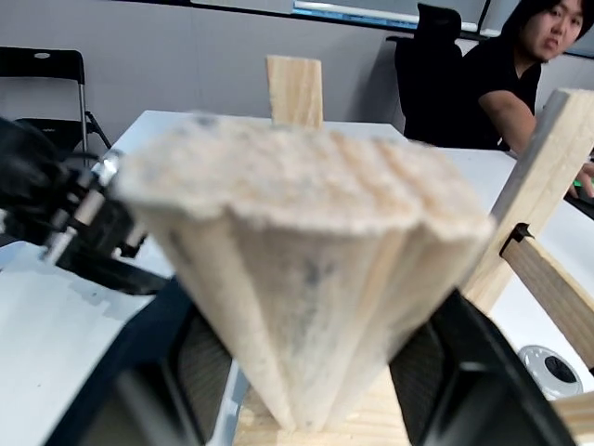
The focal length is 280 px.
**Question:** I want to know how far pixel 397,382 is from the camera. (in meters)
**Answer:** 0.073 m

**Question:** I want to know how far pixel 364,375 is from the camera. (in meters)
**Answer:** 0.076 m

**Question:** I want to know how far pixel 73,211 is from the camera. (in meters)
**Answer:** 0.205 m

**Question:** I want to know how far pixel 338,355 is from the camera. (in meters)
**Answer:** 0.065 m

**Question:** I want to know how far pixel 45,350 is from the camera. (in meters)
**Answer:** 0.246 m

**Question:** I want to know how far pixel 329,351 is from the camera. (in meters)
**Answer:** 0.063 m

